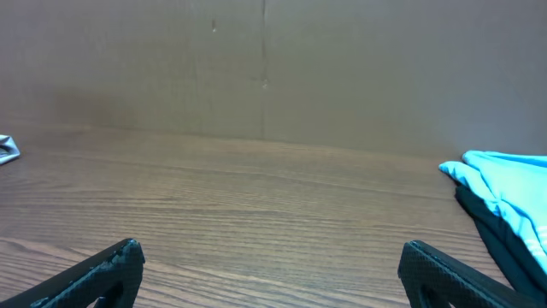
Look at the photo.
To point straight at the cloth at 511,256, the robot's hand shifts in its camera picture down.
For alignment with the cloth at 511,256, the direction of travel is right.
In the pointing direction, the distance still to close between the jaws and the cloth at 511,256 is 185 millimetres.
